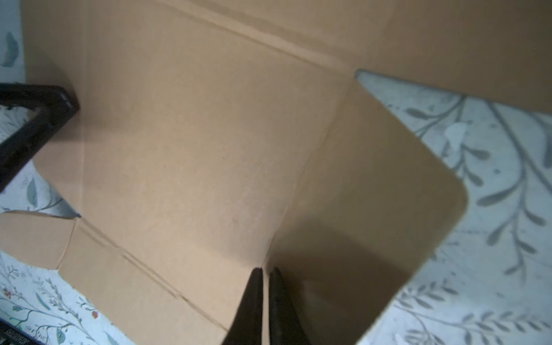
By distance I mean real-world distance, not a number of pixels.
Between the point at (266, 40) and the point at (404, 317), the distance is 5 in.
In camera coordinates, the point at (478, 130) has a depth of 3 in.
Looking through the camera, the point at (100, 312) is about 7 in away.
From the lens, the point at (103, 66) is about 4 in away.
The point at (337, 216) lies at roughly 4 in from the camera.
